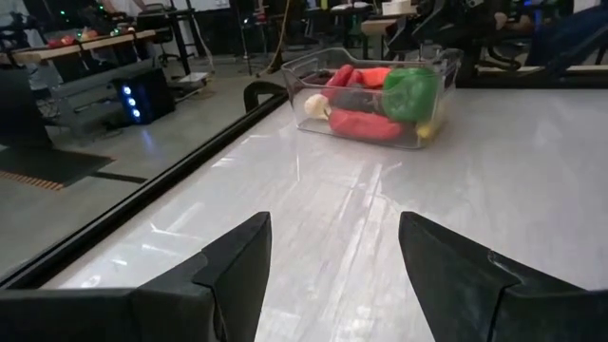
| distant one of point [377, 239], point [51, 24] | point [51, 24] |
| point [30, 210] depth (from camera) | 6ft |
| distant one of point [357, 283], point [224, 36] | point [224, 36] |
| point [293, 73] distance from lens | 2ft |
| camera-to-point [41, 59] distance | 8ft |
